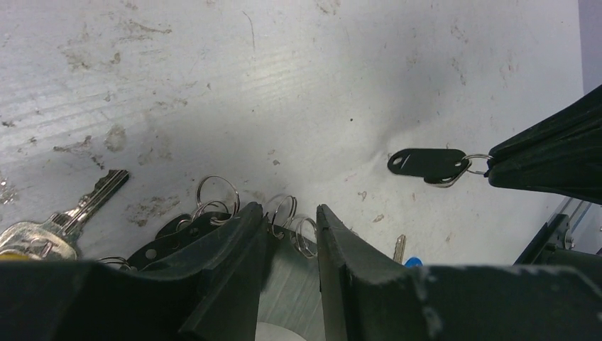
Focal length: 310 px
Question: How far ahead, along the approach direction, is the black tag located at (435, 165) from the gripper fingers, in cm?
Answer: 2.9cm more.

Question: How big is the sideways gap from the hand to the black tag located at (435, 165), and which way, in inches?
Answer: Looks like 3.1in right.

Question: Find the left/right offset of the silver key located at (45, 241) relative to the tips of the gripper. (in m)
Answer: Just about 0.088m left.

